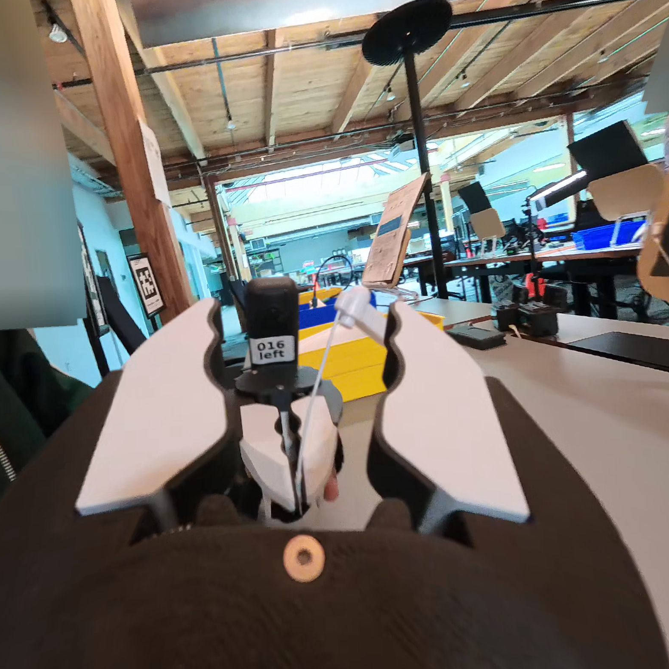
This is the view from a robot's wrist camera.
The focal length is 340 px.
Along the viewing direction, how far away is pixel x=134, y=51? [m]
~3.0 m
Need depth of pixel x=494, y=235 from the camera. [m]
~2.8 m
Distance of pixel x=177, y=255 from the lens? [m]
~1.9 m
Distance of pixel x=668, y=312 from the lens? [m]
~2.9 m
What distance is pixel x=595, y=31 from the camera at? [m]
~5.1 m
